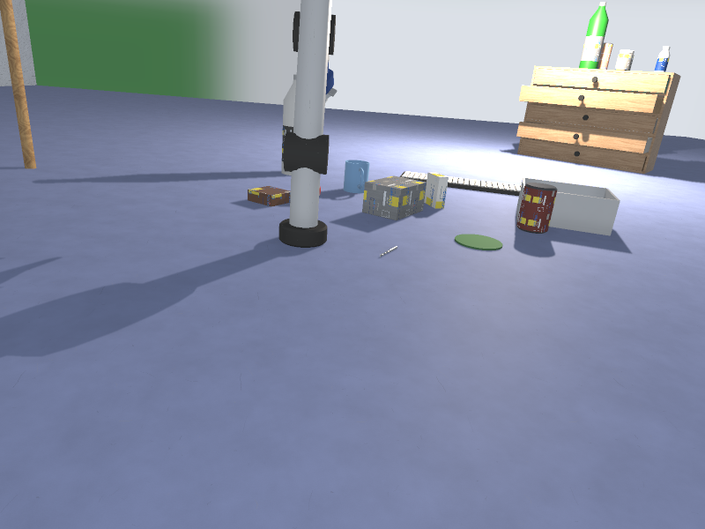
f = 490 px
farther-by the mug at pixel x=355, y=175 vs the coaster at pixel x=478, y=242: 36.0 centimetres
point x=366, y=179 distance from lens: 142.3 centimetres
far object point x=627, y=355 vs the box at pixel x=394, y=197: the box at pixel x=394, y=197
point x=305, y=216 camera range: 92.5 centimetres
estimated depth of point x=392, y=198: 116.0 centimetres
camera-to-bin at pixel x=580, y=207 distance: 120.0 centimetres
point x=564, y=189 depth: 135.8 centimetres
